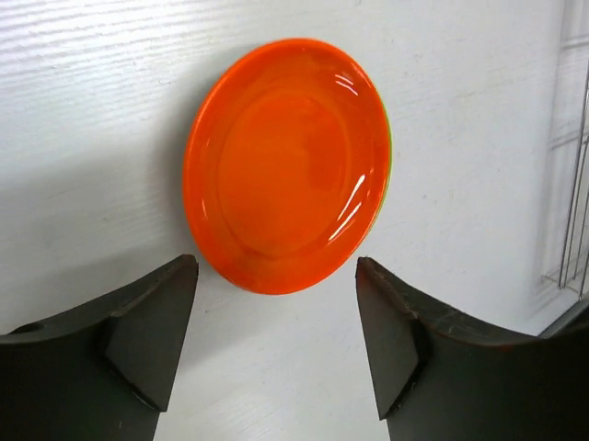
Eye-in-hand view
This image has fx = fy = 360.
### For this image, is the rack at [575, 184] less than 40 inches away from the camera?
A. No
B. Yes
B

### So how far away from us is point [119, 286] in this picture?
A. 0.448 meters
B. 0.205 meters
B

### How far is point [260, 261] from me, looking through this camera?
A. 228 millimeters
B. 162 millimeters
A

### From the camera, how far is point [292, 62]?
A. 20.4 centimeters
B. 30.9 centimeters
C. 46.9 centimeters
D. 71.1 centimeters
A

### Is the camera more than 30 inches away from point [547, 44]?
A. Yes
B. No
B

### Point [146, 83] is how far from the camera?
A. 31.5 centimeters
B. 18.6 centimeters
B

